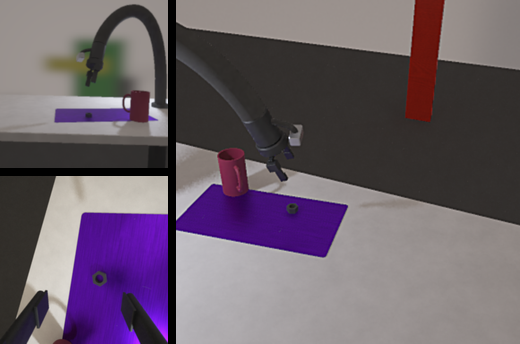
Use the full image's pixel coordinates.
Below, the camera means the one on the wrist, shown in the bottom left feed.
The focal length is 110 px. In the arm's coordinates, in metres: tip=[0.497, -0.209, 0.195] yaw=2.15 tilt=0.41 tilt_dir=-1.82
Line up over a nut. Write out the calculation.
Nut: at (96, 281)
Going straight down, the gripper lands at: (103, 279)
Offset right in the picture: about -0.012 m
Offset up in the picture: about -0.004 m
Picture right, in the arm's axes = (cos(yaw), sin(yaw)) = (cos(2.15), sin(2.15)) = (-0.547, 0.837)
Picture up, in the arm's axes = (-sin(yaw), cos(yaw)) = (-0.837, -0.547)
Move = offset right * picture right + offset up * picture up = -0.012 * (-0.547, 0.837) + (-0.004) * (-0.837, -0.547) = (0.010, -0.008) m
Target = tip + move = (0.497, -0.209) + (0.010, -0.008) = (0.507, -0.217) m
Length of the move = sqrt(0.010^2 + (-0.008)^2) = 0.013 m
Lined up already (within 0.02 m)? 0.013 < 0.02, so yes
